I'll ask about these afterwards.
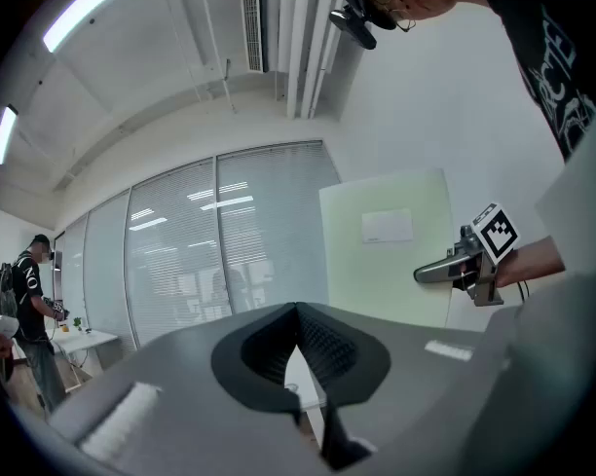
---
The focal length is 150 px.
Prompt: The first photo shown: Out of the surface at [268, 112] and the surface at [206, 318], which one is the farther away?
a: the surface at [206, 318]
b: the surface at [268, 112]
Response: b

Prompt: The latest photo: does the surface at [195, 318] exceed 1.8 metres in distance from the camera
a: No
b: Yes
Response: a

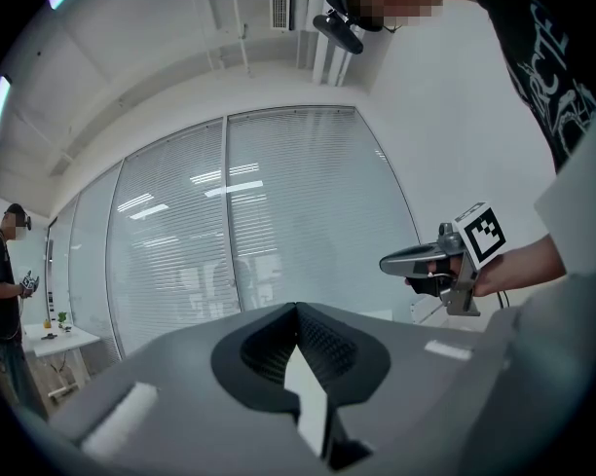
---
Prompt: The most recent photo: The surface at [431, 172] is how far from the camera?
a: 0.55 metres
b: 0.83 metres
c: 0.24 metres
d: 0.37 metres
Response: b

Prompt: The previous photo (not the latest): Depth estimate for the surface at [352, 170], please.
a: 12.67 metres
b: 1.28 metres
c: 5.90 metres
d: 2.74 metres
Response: b

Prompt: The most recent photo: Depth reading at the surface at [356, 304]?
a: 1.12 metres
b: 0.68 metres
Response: b

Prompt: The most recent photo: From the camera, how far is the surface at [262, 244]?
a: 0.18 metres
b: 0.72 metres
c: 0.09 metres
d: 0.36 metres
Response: b

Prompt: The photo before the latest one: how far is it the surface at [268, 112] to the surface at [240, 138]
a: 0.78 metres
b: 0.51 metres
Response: b

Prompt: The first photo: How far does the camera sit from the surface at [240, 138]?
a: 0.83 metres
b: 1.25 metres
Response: b

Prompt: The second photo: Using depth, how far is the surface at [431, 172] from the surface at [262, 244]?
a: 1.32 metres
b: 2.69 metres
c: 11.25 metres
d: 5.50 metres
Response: a

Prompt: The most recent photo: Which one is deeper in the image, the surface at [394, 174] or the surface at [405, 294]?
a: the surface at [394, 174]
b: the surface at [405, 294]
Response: a

